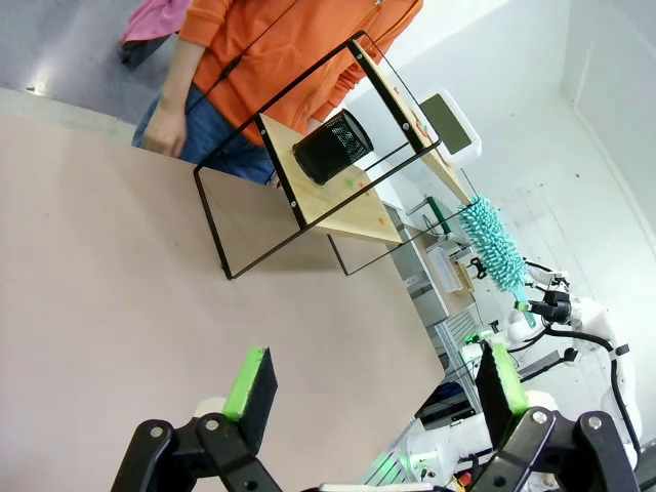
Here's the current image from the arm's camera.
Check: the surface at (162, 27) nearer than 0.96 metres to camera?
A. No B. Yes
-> A. No
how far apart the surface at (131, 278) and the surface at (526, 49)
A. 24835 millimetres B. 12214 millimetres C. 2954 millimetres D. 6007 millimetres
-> C. 2954 millimetres
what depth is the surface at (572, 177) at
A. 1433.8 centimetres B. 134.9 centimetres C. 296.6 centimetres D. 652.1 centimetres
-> C. 296.6 centimetres
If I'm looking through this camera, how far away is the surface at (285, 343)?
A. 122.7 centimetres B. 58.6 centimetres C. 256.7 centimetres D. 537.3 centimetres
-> B. 58.6 centimetres
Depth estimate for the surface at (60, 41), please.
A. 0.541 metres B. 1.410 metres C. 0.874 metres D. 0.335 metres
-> B. 1.410 metres
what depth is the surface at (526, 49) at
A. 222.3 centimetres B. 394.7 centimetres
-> A. 222.3 centimetres
